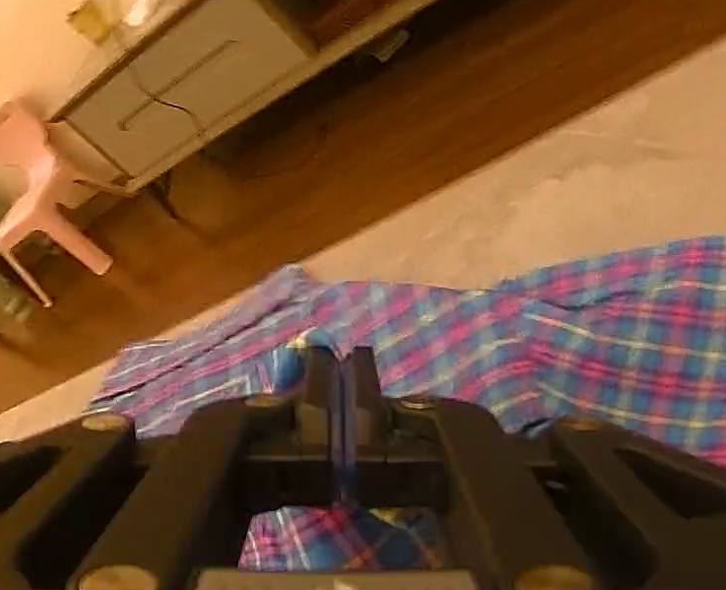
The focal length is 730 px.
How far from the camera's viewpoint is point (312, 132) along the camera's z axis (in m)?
1.718

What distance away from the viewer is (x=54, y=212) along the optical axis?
6.848 ft

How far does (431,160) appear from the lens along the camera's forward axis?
4.316 feet

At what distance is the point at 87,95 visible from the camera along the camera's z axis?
1.669m

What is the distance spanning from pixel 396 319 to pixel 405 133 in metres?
1.142

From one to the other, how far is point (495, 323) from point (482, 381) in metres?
0.028

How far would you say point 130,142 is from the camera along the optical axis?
1766mm

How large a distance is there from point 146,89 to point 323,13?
46.1 cm

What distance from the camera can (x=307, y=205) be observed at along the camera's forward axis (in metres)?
1.532

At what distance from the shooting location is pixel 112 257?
7.046 feet

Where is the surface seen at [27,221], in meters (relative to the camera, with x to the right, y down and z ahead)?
(-1.014, -0.206, 2.052)

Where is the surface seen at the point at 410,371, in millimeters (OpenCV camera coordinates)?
(21, 34, 324)

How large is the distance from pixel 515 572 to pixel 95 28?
2078mm

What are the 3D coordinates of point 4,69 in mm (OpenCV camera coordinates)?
(-1101, -669, 1984)

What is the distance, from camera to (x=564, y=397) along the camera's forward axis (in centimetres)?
27.2

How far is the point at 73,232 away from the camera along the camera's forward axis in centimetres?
208.3

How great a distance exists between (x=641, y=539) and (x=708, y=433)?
0.192 metres
